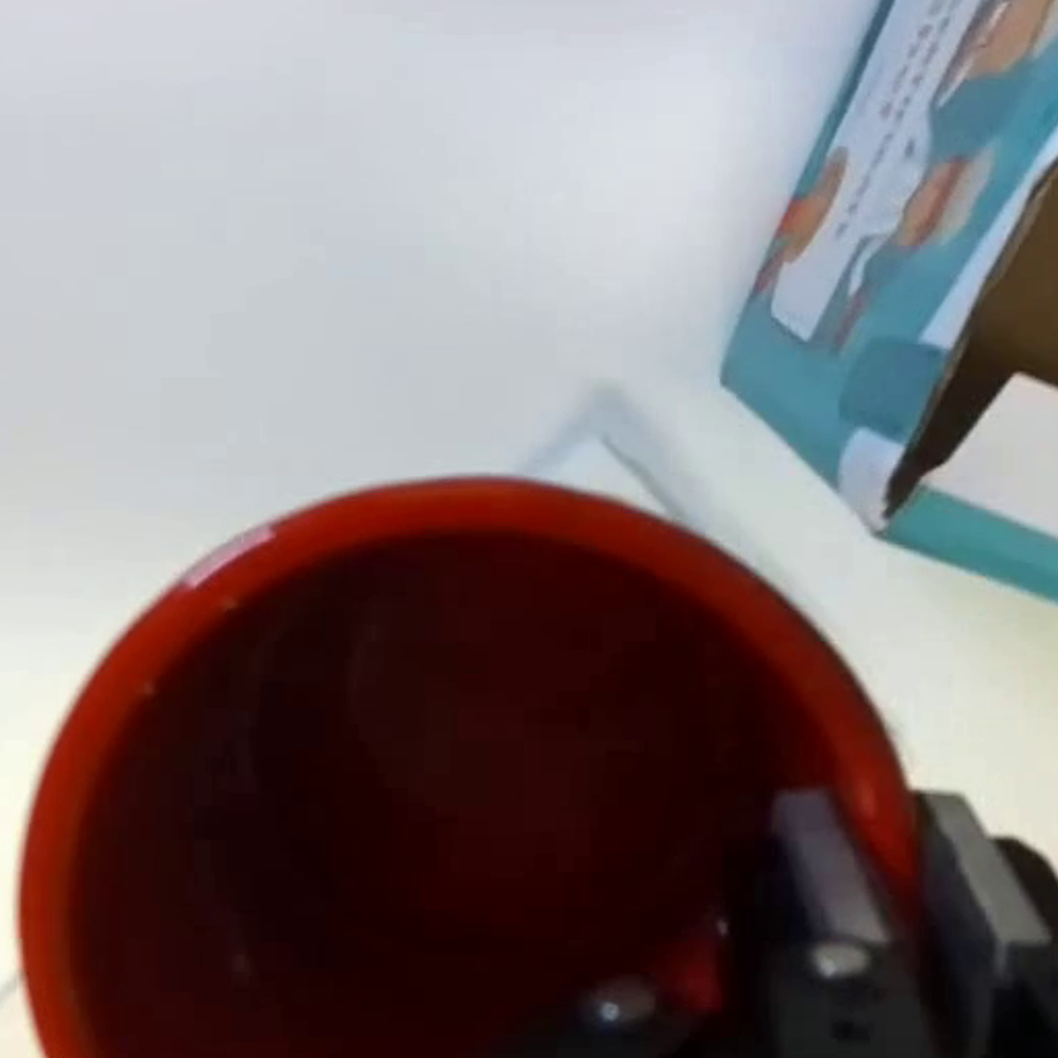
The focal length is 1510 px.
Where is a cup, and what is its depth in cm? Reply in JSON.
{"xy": [425, 809], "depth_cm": 23.8}
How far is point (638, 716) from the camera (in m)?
0.228
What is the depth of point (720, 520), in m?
0.448
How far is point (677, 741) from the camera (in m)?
0.228
